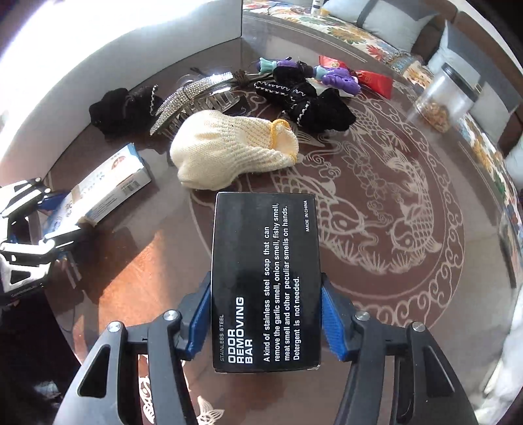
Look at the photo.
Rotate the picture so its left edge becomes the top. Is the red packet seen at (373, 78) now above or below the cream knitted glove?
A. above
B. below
B

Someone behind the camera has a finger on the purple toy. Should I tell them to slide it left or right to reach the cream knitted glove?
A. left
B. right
A

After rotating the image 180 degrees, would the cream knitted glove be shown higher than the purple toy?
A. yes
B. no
A

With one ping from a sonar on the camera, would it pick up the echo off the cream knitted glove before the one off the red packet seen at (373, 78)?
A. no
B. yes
B

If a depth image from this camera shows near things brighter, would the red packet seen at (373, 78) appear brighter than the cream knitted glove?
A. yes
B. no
B

